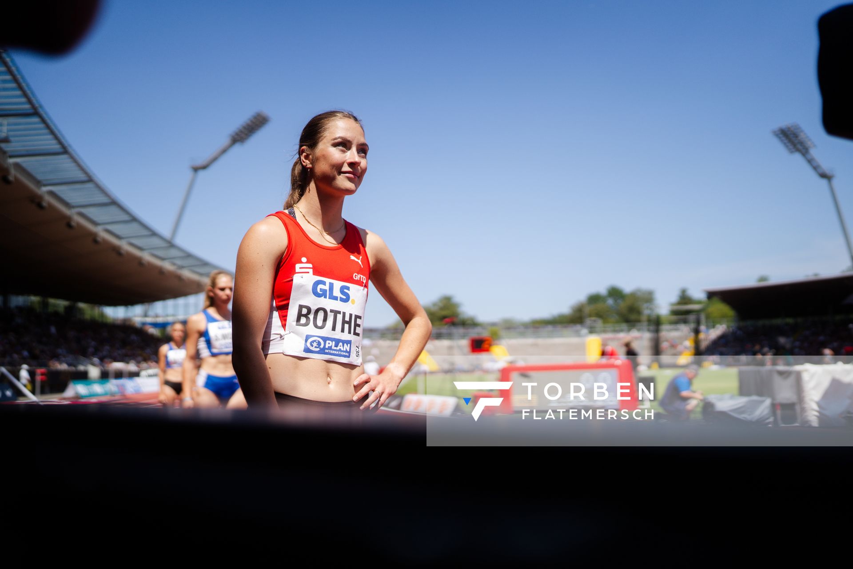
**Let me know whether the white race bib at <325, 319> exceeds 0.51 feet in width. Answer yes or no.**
Yes.

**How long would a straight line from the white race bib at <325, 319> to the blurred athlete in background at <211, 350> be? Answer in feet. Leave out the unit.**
8.4

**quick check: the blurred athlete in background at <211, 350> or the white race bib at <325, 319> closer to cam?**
white race bib

